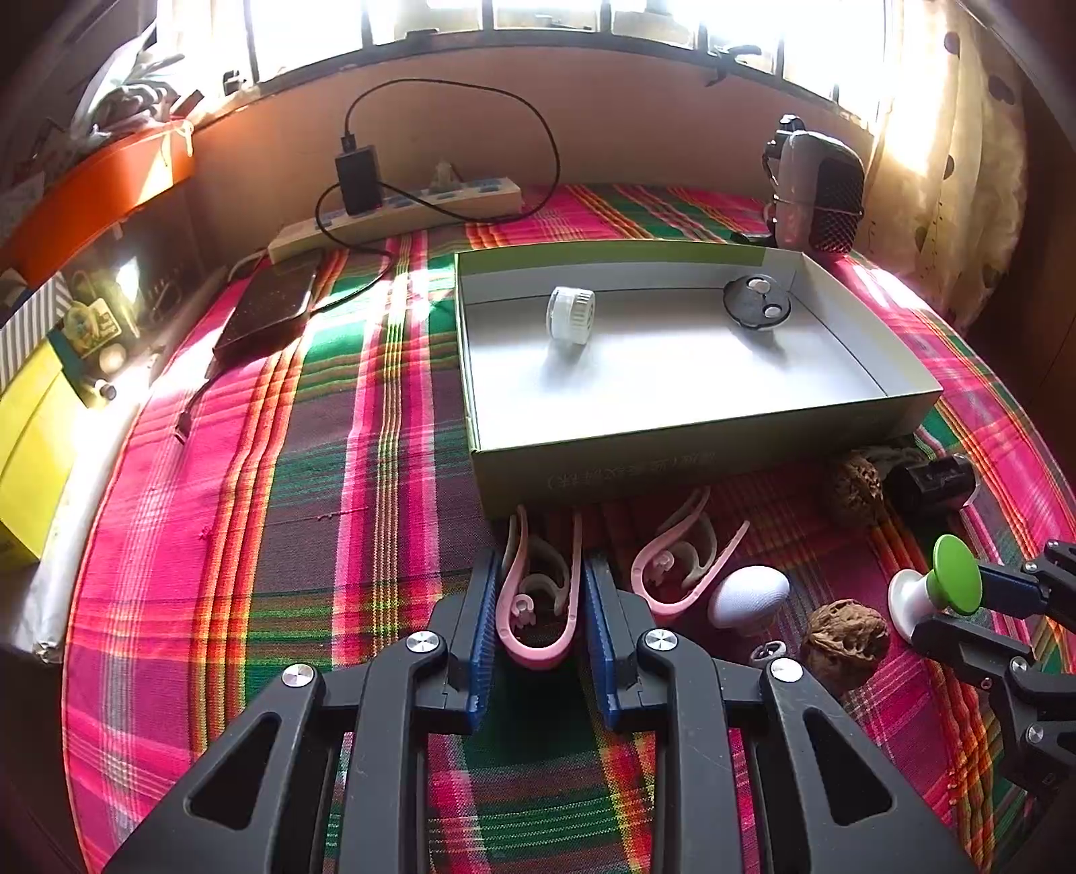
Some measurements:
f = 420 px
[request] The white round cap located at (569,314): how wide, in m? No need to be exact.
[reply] I'd say 0.02 meters.
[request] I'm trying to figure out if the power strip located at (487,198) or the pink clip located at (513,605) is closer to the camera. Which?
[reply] That would be the pink clip.
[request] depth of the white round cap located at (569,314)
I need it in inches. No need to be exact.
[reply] About 7 inches.
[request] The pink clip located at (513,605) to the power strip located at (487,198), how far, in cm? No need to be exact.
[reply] I get 36 centimeters.
